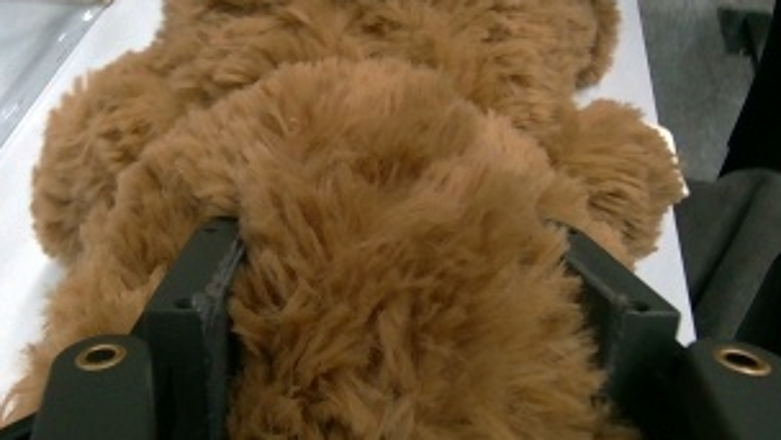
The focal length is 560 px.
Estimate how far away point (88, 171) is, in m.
0.167
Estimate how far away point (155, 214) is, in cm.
10.6
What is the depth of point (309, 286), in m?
0.083
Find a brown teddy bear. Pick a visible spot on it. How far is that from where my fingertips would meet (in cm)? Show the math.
Where the fingertips would meet: at (381, 256), depth: about 11.4 cm
Brown teddy bear: at (394, 230), depth: about 8.6 cm
Ahead = object depth - fingertip depth = 8.6 - 11.4 = -2.8 cm
Right of the fingertips: about 0.0 cm
Down from the fingertips: about -0.6 cm
Total distance = sqrt(ahead^2 + right^2 + down^2) = sqrt((-2.8)^2 + 0.0^2 + (-0.6)^2) = 2.9 cm
